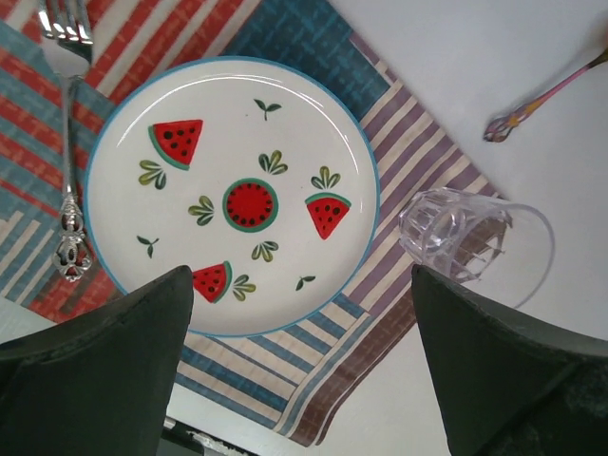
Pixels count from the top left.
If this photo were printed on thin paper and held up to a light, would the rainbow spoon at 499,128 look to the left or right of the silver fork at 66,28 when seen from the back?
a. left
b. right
a. left
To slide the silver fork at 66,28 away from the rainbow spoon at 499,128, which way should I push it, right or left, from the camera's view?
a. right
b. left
b. left
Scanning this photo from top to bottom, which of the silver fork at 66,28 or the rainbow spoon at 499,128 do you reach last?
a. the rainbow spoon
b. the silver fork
a. the rainbow spoon
